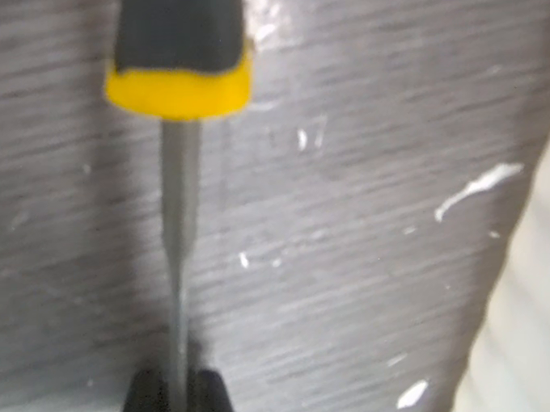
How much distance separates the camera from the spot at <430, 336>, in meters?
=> 0.124
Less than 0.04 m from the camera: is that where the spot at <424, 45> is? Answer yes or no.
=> no
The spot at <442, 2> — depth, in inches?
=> 2.7
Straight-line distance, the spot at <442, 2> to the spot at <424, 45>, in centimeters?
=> 0.6
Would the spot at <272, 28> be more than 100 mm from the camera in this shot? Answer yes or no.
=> no
